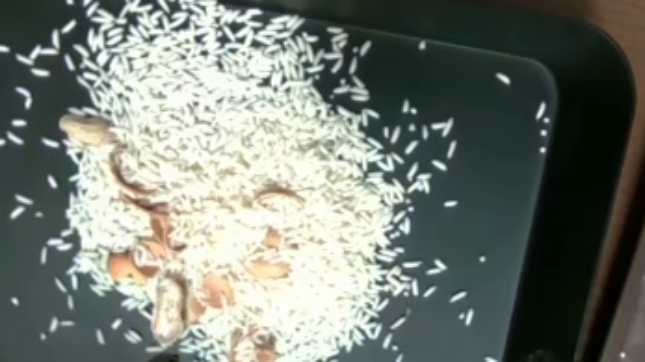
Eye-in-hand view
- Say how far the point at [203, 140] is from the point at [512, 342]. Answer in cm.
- approximately 14 centimetres
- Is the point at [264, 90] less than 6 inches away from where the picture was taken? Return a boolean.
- false
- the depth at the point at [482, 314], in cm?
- approximately 23 centimetres
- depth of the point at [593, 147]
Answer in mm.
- approximately 202 millimetres
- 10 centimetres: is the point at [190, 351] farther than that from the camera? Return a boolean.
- true
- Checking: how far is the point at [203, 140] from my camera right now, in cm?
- approximately 22 centimetres
